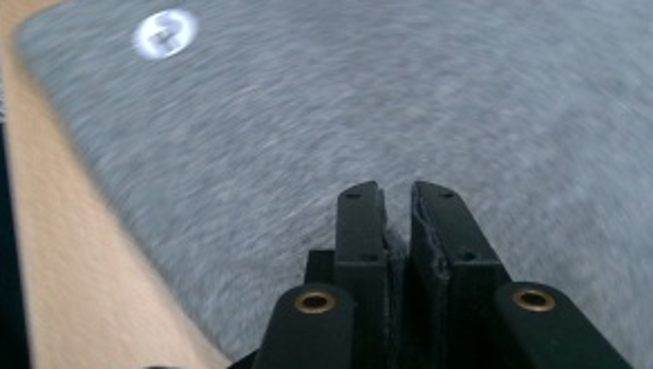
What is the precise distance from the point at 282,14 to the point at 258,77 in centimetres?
2.9

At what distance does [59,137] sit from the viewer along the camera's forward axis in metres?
0.127

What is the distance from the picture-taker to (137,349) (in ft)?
0.320

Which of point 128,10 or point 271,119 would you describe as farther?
point 128,10

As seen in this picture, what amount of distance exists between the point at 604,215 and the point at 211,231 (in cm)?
8.4

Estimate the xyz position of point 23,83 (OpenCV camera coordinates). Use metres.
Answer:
(-0.084, -0.028, 0.140)

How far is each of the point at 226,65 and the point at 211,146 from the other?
29mm

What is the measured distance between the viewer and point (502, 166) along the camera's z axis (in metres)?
0.111

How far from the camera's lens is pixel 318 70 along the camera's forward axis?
0.436ft

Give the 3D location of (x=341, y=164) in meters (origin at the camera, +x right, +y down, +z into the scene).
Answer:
(0.004, -0.005, 0.113)

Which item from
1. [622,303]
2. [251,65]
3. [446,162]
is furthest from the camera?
[251,65]

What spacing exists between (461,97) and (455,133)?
0.013m

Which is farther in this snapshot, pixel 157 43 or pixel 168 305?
pixel 157 43

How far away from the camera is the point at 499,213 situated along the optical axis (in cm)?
10.3

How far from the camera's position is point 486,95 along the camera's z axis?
0.125 meters

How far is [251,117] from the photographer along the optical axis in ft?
0.400

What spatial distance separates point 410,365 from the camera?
0.088m

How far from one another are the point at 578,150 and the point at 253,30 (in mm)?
94

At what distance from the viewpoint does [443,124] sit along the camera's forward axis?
120 mm

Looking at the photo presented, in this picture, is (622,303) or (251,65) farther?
(251,65)

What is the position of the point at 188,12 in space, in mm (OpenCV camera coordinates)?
(-41, -52, 148)

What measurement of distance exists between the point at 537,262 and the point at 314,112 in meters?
0.063

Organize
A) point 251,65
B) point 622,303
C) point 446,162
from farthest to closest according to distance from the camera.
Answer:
1. point 251,65
2. point 446,162
3. point 622,303
